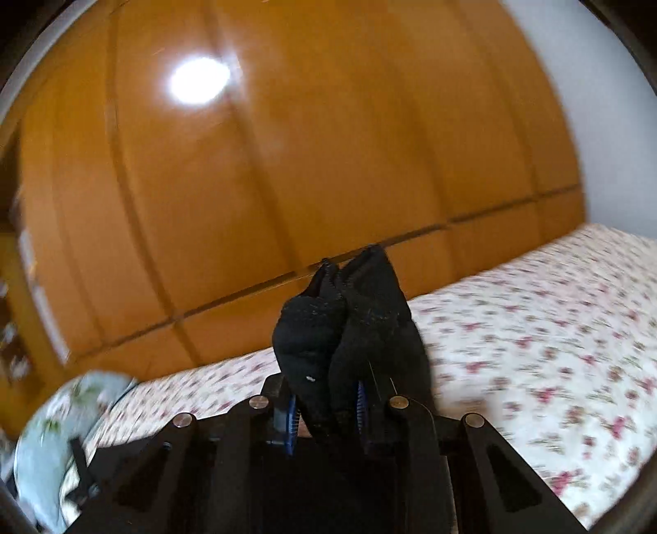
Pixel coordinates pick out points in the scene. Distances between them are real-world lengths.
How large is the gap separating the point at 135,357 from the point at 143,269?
1.084ft

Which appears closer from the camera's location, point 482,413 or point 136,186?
point 482,413

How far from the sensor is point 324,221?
0.561 m

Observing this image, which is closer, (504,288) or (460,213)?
(504,288)

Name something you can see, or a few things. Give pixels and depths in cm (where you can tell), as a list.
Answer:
- sheet [534, 329]: 32.7 cm
- white wall [608, 103]

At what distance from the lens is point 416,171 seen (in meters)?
0.529

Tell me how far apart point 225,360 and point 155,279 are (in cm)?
30.2

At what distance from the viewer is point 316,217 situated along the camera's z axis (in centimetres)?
55.8

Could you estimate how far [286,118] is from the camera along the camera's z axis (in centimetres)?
48.3

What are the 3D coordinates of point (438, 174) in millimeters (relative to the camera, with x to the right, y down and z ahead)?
(270, -270, 531)

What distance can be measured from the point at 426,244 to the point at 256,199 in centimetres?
42.0

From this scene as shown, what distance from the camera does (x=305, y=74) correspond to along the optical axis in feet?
1.467

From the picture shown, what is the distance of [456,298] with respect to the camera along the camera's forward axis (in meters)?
0.535

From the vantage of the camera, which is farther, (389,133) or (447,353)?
(389,133)

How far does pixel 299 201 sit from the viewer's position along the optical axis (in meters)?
0.545

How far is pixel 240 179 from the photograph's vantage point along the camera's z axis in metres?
0.522

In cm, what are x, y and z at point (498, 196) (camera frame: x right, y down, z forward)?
(46.8, -24.5, 54.5)

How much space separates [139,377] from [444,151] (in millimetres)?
1174
